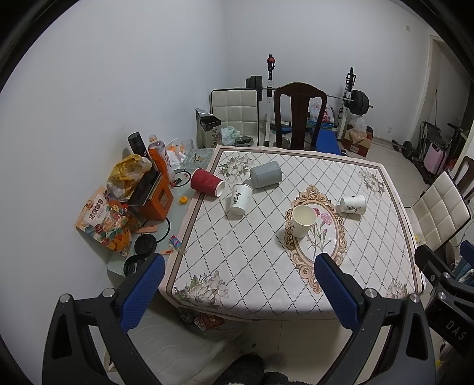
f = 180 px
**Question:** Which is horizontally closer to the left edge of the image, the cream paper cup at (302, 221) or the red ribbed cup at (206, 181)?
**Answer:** the red ribbed cup

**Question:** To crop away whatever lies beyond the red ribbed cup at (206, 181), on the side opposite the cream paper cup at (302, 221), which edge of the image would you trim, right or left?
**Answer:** left

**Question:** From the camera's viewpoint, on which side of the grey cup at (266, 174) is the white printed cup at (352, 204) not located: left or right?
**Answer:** left

